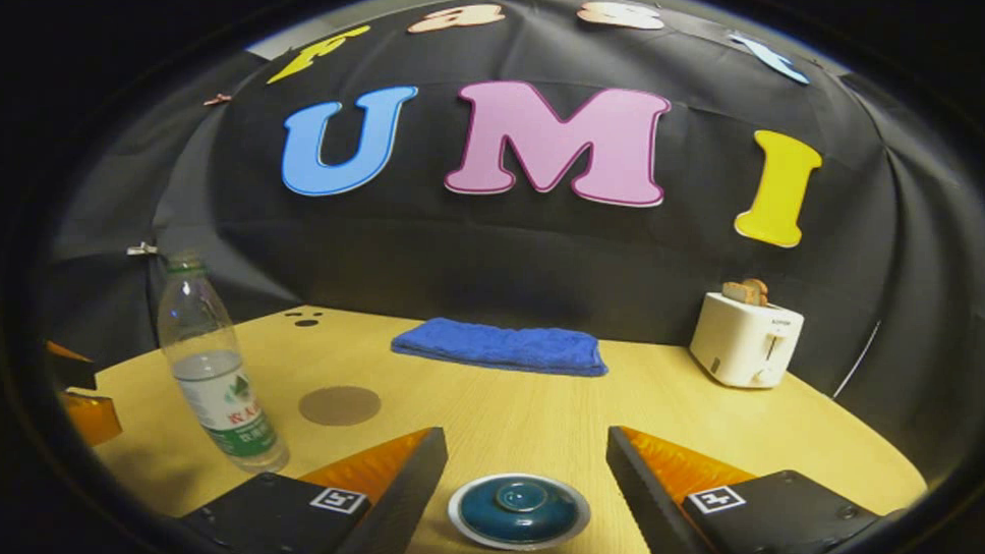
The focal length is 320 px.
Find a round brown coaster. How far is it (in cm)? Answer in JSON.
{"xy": [339, 405], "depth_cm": 33.7}
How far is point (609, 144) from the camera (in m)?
0.494
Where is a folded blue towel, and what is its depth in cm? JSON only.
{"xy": [499, 346], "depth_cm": 54.6}
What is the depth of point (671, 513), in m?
0.071
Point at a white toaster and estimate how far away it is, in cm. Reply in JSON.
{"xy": [746, 339], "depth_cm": 43.1}
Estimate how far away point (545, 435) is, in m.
0.333
